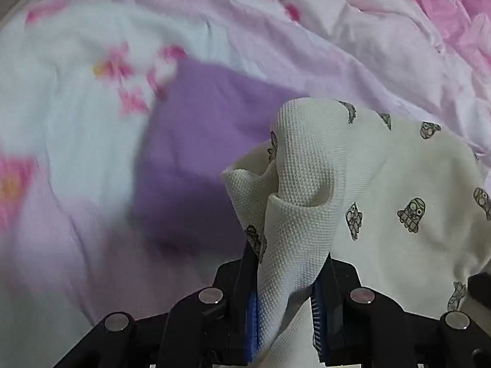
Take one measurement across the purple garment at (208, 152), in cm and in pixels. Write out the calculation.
True size ≈ 18.4 cm
Edge pixels: (171, 247), (240, 74)
Apparent size = √((240 − 171)² + (247 − 74)²) = 186 px
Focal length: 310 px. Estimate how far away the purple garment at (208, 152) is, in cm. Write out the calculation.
Depth = focal length × true size ÷ apparent size = 310 × 18.4 ÷ 186 = 30.7 cm
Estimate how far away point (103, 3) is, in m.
0.30
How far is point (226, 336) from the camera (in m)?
0.07
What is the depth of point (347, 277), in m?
0.09
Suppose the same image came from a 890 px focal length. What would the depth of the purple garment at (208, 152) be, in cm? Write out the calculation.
Depth = focal length × true size ÷ apparent size = 890 × 18.4 ÷ 186 = 88.0 cm
